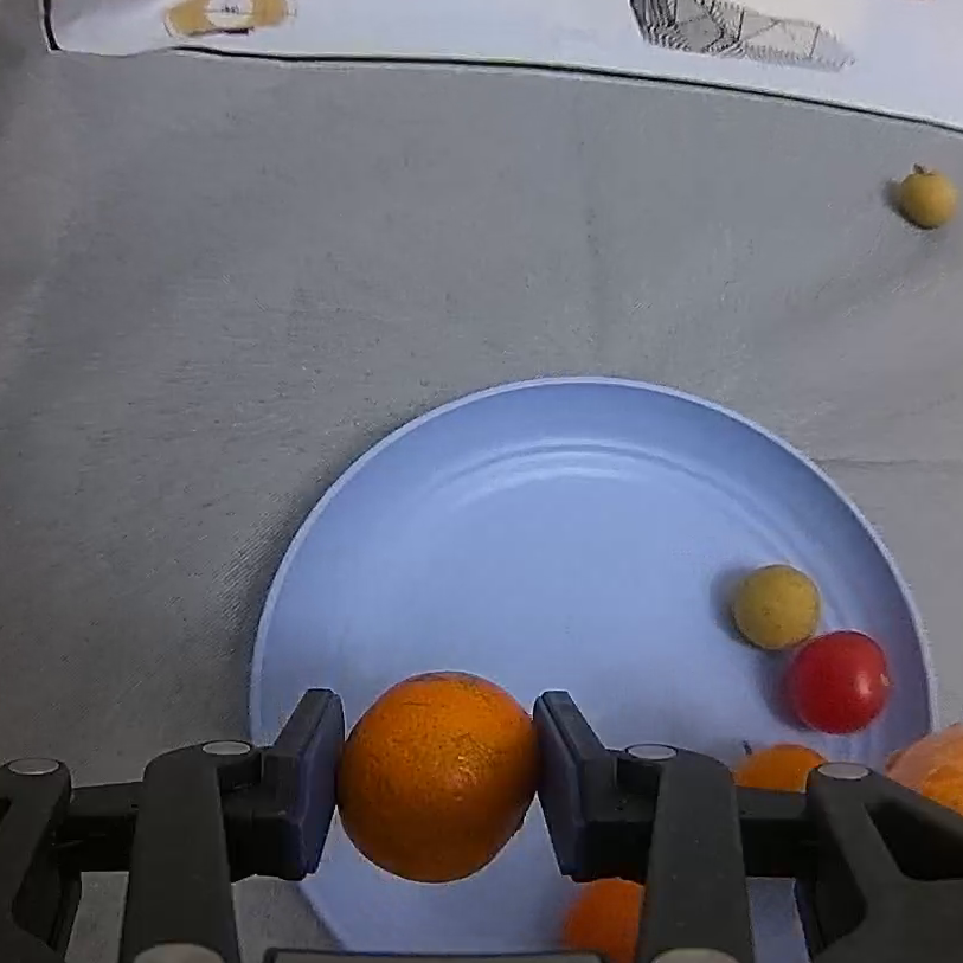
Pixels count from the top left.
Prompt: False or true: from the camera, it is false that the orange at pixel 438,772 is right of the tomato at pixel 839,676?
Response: True.

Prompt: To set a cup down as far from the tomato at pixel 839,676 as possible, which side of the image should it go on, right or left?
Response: Left.

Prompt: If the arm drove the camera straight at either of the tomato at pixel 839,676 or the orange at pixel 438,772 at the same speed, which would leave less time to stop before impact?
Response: The orange.

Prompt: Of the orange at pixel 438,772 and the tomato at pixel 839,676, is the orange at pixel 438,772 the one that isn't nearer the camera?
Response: No.

